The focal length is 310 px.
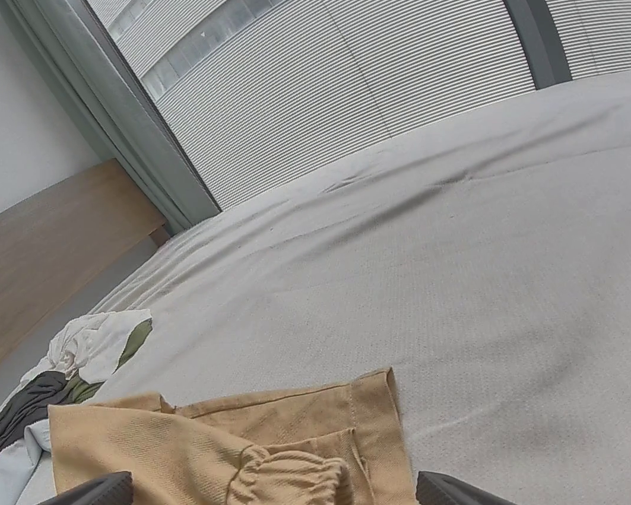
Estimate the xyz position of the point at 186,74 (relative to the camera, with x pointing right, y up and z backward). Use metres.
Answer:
(-0.499, 0.755, -1.144)

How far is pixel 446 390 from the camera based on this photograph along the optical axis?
137mm

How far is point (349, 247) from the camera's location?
0.338m

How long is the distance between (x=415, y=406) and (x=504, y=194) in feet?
0.821

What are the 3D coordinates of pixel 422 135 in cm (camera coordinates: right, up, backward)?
(28.0, 31.0, -79.0)

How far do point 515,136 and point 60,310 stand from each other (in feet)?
4.240

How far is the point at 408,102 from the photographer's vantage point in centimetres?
103.2

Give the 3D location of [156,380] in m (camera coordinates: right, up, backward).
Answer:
(-0.172, -0.133, -0.283)

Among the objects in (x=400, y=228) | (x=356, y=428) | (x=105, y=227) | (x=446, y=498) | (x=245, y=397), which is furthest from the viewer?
(x=105, y=227)

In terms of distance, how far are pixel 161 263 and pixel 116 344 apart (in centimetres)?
55.0

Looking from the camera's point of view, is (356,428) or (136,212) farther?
(136,212)

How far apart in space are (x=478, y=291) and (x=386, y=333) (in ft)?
0.221

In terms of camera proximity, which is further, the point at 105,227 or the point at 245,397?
the point at 105,227

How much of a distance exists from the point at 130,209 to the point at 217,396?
1.262m

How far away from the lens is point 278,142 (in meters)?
1.193

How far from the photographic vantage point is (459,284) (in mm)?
207

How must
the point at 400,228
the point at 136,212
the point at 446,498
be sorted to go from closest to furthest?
the point at 446,498
the point at 400,228
the point at 136,212

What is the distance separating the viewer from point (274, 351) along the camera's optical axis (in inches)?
9.22

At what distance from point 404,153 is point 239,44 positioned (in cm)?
83.4

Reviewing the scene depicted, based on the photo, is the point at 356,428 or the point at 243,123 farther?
the point at 243,123

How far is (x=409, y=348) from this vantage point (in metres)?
0.175

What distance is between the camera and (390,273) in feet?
0.849

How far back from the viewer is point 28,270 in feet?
2.456
